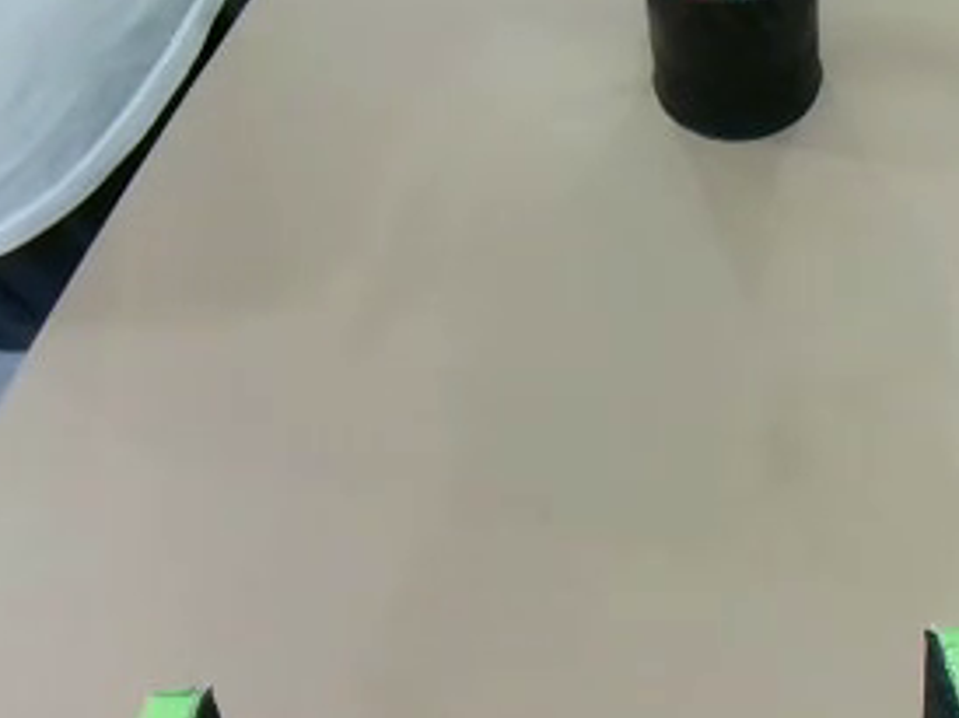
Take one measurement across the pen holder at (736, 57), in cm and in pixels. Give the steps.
Real size ~ 7.4 cm
Edges: (645, 1), (817, 1)
Size in the image = 817 - 645 = 172 px
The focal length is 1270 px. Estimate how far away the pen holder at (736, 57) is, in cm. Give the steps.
Distance from the camera = focal length * real size / size in the image = 1270 * 7.4 / 172 = 54.6 cm
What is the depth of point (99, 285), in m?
0.614
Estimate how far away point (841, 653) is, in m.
0.476
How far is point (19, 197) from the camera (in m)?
0.782
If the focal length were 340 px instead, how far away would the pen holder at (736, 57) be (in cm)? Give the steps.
Distance from the camera = focal length * real size / size in the image = 340 * 7.4 / 172 = 14.6 cm
